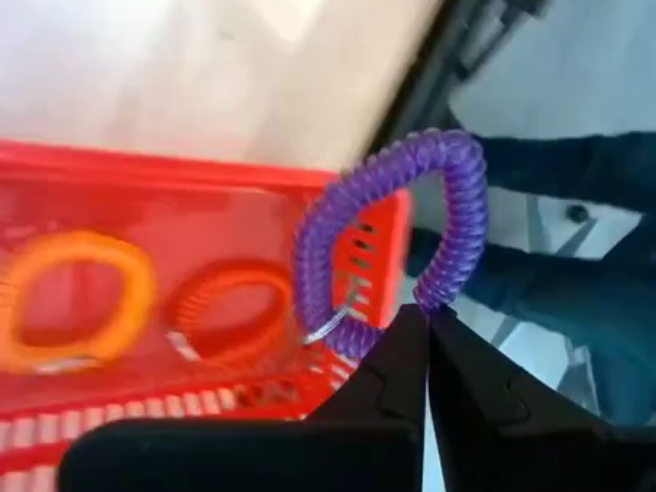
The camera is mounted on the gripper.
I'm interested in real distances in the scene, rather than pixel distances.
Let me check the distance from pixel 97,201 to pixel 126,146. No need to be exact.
0.02m
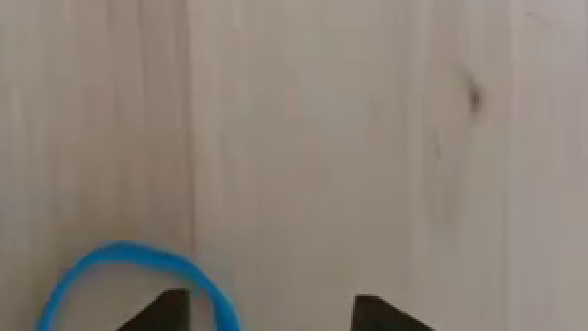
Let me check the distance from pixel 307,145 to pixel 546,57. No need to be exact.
0.06m
